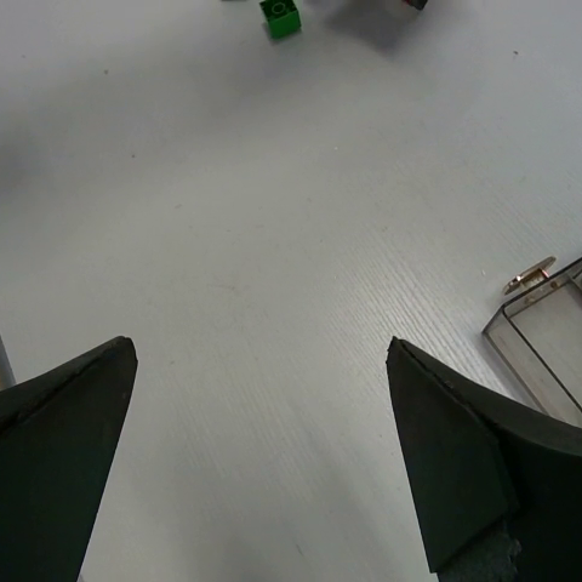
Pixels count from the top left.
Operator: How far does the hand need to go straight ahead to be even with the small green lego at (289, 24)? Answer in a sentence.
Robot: To be level with the small green lego at (289, 24), the gripper must still advance 0.420 meters.
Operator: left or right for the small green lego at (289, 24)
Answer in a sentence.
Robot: To bring the tool in line with the small green lego at (289, 24), nudge it right.
